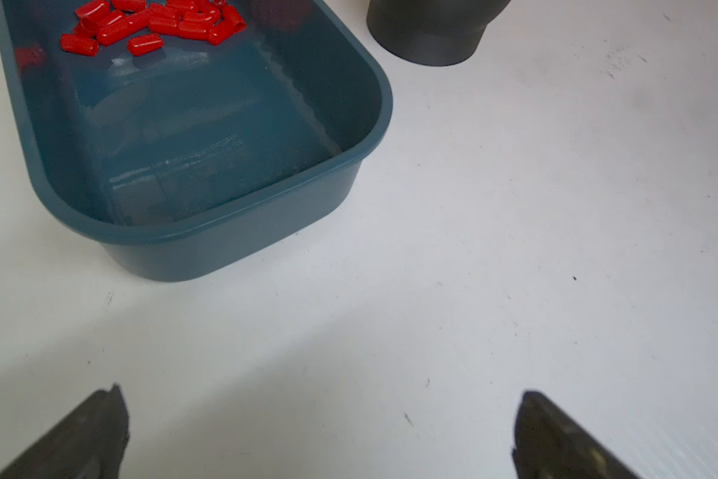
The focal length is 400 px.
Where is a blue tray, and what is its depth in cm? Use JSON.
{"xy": [191, 150], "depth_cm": 24.8}
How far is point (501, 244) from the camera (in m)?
0.23
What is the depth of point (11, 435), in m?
0.16
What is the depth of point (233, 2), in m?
0.32
